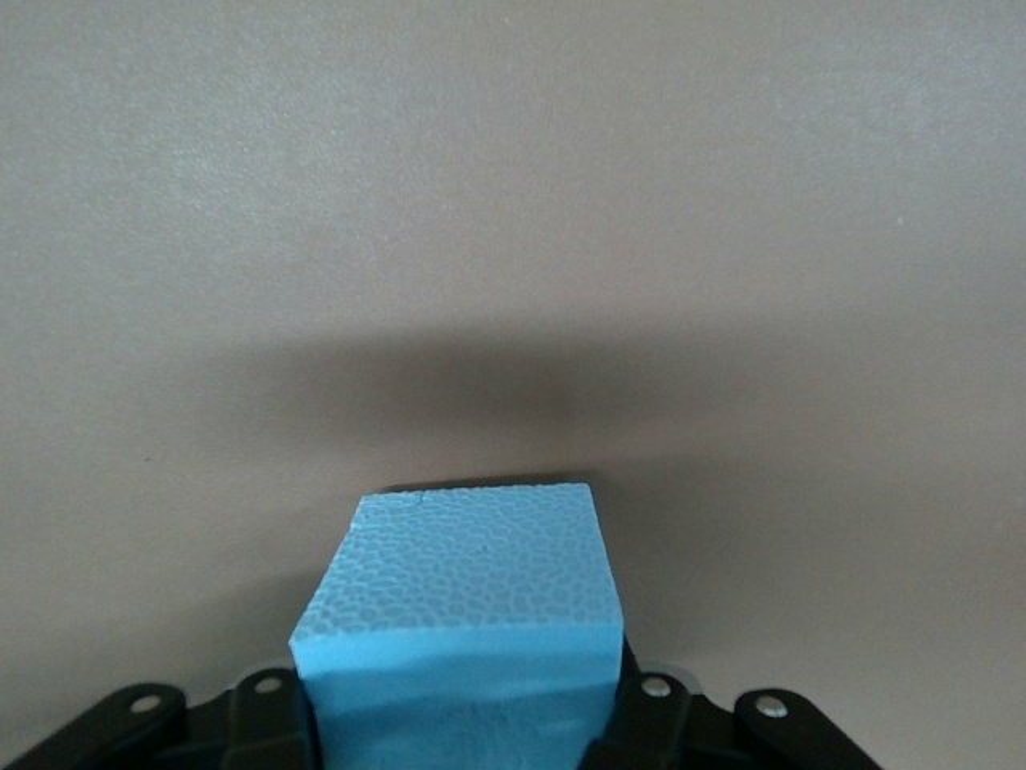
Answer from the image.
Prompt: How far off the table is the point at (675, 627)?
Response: approx. 0.0 centimetres

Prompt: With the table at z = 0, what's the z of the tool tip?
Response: approx. 2.3 centimetres

